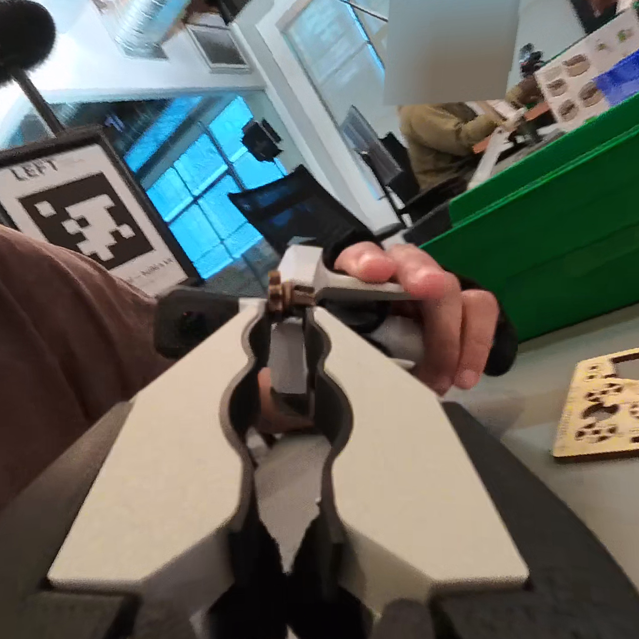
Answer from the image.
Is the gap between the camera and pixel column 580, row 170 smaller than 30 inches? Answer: Yes.
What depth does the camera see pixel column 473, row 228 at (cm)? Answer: 33.6 centimeters.
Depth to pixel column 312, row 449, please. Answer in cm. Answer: 39.5 centimeters.
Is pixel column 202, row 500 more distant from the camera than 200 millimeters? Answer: No.
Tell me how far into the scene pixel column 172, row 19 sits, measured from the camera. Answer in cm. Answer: 369.6 centimeters.
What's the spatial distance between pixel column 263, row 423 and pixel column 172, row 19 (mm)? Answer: 4124 millimeters.
